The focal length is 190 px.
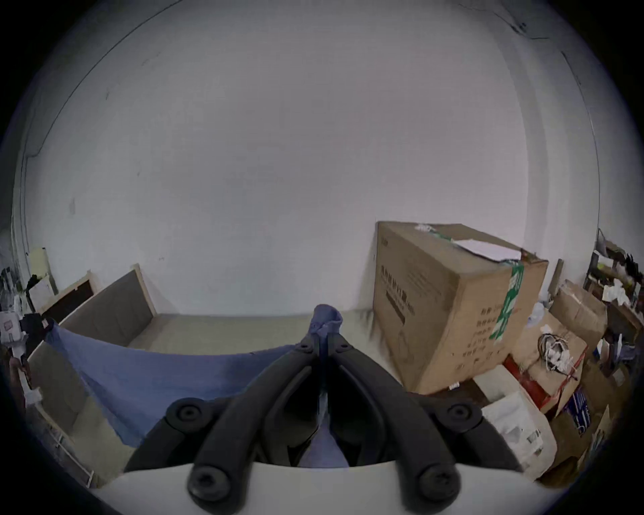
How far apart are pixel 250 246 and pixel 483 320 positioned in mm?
1005

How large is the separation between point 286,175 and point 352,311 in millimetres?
806

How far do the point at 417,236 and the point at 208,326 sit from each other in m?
1.163

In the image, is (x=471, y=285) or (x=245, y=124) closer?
(x=471, y=285)

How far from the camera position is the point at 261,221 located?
2.891ft

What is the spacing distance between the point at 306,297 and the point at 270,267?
0.840 feet

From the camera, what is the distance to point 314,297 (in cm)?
103.8

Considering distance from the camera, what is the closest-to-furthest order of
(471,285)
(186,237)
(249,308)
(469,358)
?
(471,285) → (469,358) → (186,237) → (249,308)

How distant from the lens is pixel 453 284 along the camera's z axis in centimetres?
37.3

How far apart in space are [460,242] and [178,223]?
4.348 feet

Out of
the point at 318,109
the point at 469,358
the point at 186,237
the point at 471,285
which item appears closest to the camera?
the point at 471,285

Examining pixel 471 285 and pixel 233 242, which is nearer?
pixel 471 285

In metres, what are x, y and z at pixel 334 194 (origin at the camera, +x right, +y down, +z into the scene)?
(0.059, -0.297, 0.859)

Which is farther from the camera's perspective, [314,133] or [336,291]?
[336,291]

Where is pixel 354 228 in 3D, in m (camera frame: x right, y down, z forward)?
(0.158, -0.144, 0.922)

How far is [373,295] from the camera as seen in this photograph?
3.442 ft

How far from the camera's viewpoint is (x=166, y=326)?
0.885m

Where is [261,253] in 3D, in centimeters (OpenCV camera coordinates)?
(-30.7, -1.9, 93.7)

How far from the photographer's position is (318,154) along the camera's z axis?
2.593 feet

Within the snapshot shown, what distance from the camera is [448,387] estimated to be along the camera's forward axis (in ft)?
1.669

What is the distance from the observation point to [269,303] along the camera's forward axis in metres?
1.035

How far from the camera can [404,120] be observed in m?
0.727

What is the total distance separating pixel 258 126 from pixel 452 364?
4.042 feet
